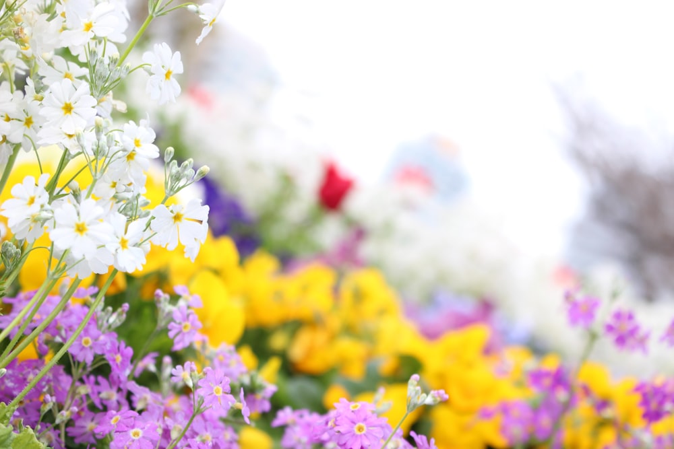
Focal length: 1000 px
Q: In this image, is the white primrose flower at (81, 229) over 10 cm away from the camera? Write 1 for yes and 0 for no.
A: 1
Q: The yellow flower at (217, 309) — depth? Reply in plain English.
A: From the viewpoint of this photo, the yellow flower at (217, 309) is 47.9 cm away.
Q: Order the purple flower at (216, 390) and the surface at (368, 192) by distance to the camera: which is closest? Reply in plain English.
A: Of the surface at (368, 192) and the purple flower at (216, 390), the one nearer the lens is the purple flower at (216, 390).
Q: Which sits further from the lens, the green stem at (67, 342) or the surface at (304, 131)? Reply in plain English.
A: Of the pair the surface at (304, 131) and the green stem at (67, 342), the one farther out is the surface at (304, 131).
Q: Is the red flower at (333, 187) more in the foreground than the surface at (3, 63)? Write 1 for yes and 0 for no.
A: 0
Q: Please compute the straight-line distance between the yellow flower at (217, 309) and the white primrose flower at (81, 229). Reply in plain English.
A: The straight-line distance between the yellow flower at (217, 309) and the white primrose flower at (81, 229) is 17.4 cm.
